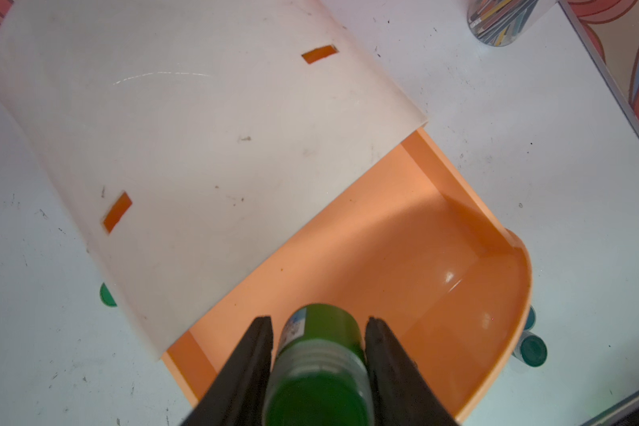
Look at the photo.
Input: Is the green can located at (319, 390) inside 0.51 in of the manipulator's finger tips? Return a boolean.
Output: False
